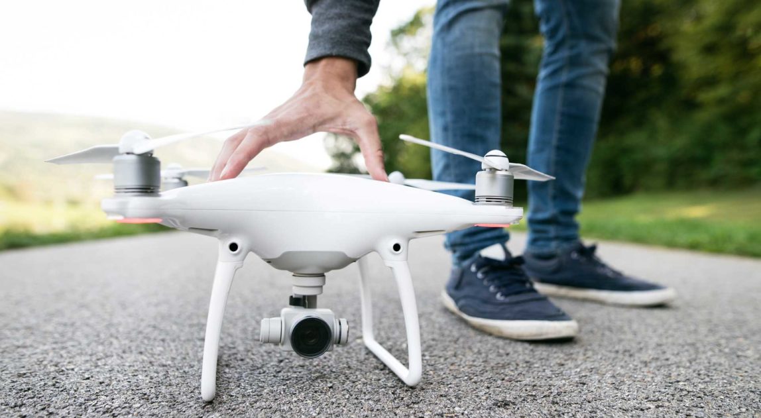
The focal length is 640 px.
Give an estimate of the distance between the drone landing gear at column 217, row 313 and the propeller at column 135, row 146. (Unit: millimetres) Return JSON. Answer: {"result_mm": 133}
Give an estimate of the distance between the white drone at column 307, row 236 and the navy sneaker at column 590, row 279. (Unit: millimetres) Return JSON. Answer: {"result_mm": 546}
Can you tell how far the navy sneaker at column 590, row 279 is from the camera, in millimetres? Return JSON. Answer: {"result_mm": 892}
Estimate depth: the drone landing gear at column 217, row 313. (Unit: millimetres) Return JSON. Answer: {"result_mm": 467}
